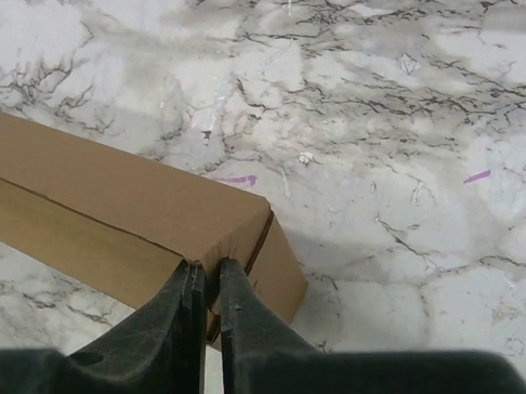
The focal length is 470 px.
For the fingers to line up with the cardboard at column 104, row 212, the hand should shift 4 cm to the left.
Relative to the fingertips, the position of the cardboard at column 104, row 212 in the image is higher.
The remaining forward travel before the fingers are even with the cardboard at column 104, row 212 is 2 cm.
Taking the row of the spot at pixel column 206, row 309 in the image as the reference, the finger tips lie above it.
